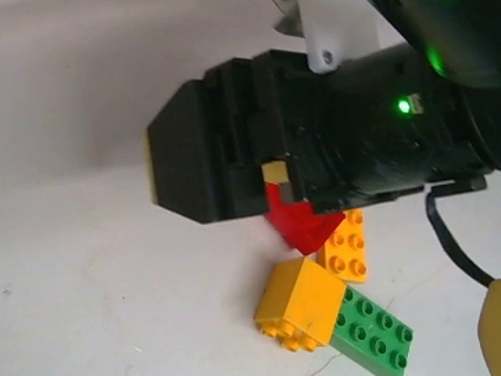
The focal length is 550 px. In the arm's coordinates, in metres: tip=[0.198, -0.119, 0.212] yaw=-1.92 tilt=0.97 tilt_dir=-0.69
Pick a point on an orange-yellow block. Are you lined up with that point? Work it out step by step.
Orange-yellow block: pixel (303, 294)
Spot straight below the gripper: (19, 347)
Error right in the image ≈ 0.144 m
Error up in the image ≈ 0.027 m
Image right, in the arm's axes = (cos(yaw), sin(yaw)) = (cos(-1.92), sin(-1.92)) = (-0.342, -0.940)
Image up, in the arm's axes = (-sin(yaw), cos(yaw)) = (0.940, -0.342)
Move = error right · image right + error up · image up = 0.144 · (-0.342, -0.940) + 0.027 · (0.940, -0.342) = (-0.024, -0.145) m
New position = tip + move = (0.198, -0.119) + (-0.024, -0.145) = (0.174, -0.264) m
Distance to move = √((-0.024)² + (-0.145)²) = 0.147 m
Lined up (within 0.02 m)? 0.147 ≥ 0.02, so no
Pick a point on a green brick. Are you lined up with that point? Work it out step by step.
Green brick: pixel (368, 336)
Spot straight below the gripper: (19, 347)
Error right in the image ≈ 0.197 m
Error up in the image ≈ 0.007 m
Image right, in the arm's axes = (cos(yaw), sin(yaw)) = (cos(-1.92), sin(-1.92)) = (-0.342, -0.940)
Image up, in the arm's axes = (-sin(yaw), cos(yaw)) = (0.940, -0.342)
Move = error right · image right + error up · image up = 0.197 · (-0.342, -0.940) + 0.007 · (0.940, -0.342) = (-0.061, -0.188) m
New position = tip + move = (0.198, -0.119) + (-0.061, -0.188) = (0.137, -0.307) m
Distance to move = √((-0.061)² + (-0.188)²) = 0.198 m
Lined up (within 0.02 m)? 0.198 ≥ 0.02, so no
